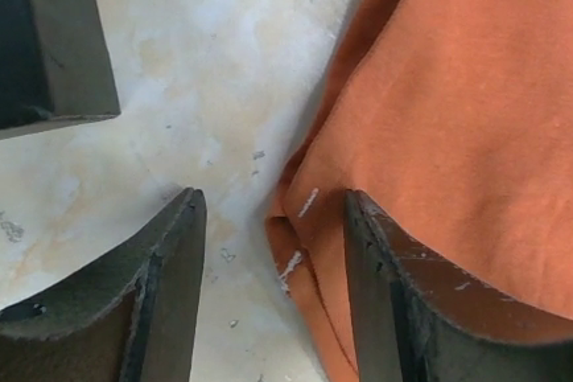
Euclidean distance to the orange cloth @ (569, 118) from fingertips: 9.1 centimetres.
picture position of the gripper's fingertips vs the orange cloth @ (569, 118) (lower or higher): Lower.
